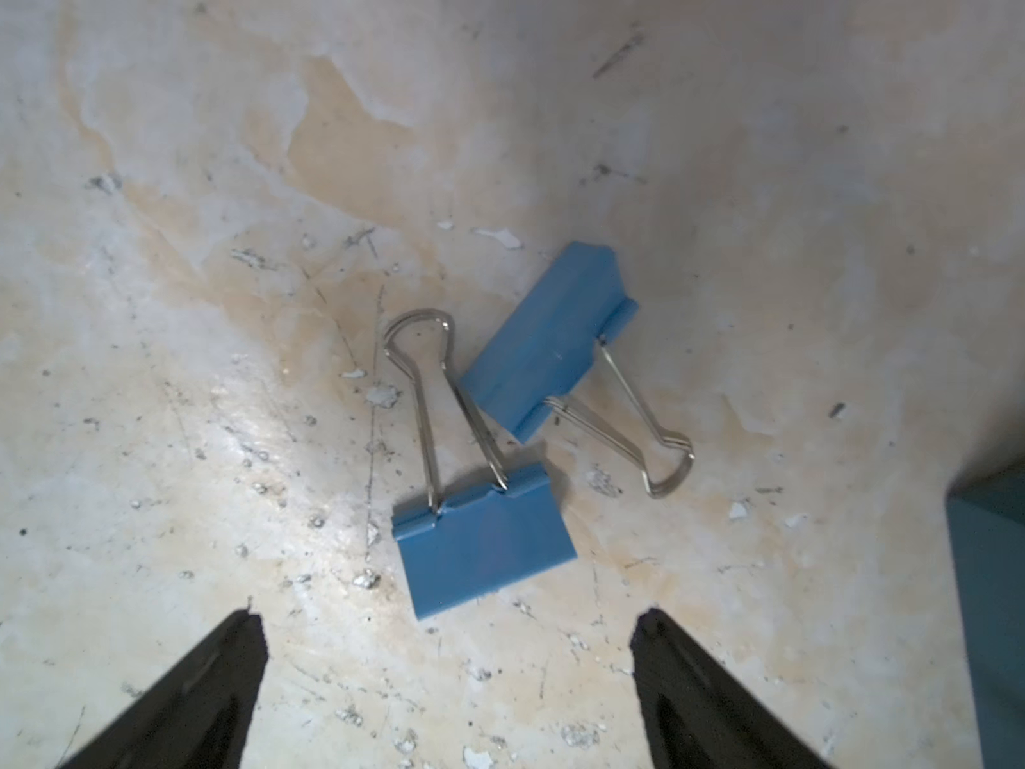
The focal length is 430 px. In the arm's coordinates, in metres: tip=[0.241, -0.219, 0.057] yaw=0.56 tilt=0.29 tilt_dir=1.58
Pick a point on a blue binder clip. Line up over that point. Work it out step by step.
Blue binder clip: at (575, 311)
Going straight down, the gripper lands at: (438, 535)
Offset right in the picture ≈ 0.038 m
Offset up in the picture ≈ 0.064 m
Picture right, in the arm's axes = (cos(yaw), sin(yaw)) = (cos(0.56), sin(0.56)) = (0.847, 0.531)
Picture up, in the arm's axes = (-sin(yaw), cos(yaw)) = (-0.531, 0.847)
Move = offset right × picture right + offset up × picture up = 0.038 × (0.847, 0.531) + 0.064 × (-0.531, 0.847) = (-0.002, 0.074) m
New position = tip + move = (0.241, -0.219) + (-0.002, 0.074) = (0.239, -0.145) m
Distance to move = √((-0.002)² + 0.074²) = 0.074 m
Lined up to begin with (within 0.02 m)? 0.074 ≥ 0.02, so no
